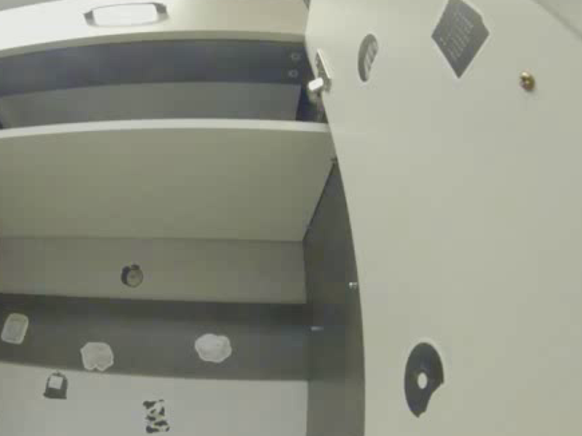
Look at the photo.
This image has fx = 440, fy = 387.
From the viewpoint, the spot at 177,100 is farther than the spot at 456,143 by approximately 15 in.
Of the two, the spot at 485,201 and the spot at 367,141, the one nearest the camera is the spot at 485,201.
The distance between the camera and the spot at 103,289 comes out to 23 in.
distance from the spot at 367,141 to the spot at 142,42 is roughly 14 in
In camera coordinates, the spot at 142,42 has a depth of 20 in.
The distance from the camera to the spot at 66,241 is 24 in.
